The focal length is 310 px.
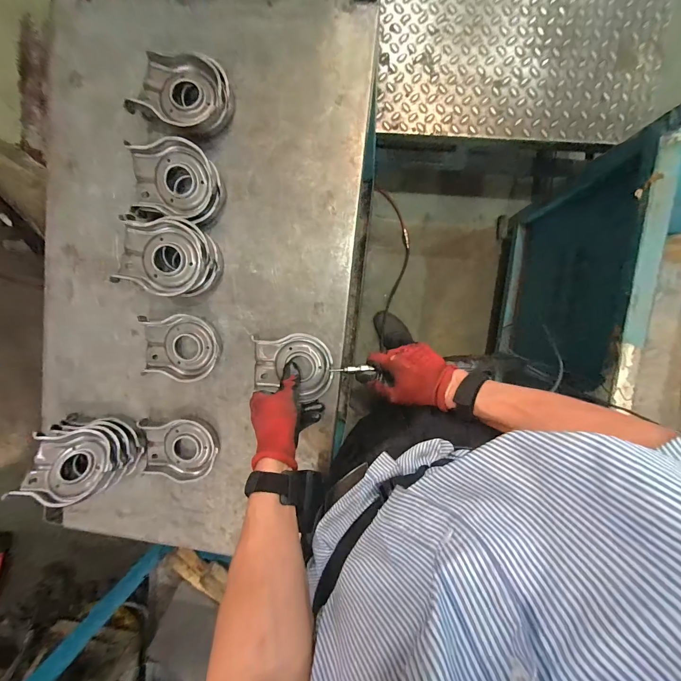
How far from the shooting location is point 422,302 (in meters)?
1.204

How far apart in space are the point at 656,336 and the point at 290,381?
4.067 feet

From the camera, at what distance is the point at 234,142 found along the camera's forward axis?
0.479m

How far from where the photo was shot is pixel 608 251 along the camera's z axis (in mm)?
646

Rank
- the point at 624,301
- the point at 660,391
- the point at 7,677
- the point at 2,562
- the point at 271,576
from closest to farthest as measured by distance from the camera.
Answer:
the point at 271,576, the point at 624,301, the point at 660,391, the point at 7,677, the point at 2,562

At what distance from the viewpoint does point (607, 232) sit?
25.80 inches

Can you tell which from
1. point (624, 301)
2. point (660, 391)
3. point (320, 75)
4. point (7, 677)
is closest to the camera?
point (320, 75)

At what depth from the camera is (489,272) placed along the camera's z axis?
1.158 m

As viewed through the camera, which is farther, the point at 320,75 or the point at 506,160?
the point at 506,160

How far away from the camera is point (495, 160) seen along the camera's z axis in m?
1.066

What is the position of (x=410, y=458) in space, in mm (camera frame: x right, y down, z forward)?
(75, 127, 336)

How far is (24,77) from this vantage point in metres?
0.536

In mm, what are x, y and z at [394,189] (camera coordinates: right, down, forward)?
(207, -581, 1212)

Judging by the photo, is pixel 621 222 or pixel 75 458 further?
pixel 621 222

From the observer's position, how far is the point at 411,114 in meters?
0.853

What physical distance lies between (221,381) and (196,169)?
32.0 cm

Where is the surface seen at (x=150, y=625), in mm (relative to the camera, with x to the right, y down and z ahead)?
(-711, 1064, 1173)

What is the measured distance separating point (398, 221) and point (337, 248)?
2.655 ft

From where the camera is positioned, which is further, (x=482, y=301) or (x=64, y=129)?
(x=482, y=301)

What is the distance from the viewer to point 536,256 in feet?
3.077

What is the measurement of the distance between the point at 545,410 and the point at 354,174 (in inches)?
15.57

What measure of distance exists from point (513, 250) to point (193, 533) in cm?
115.5

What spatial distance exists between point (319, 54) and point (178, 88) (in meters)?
0.209
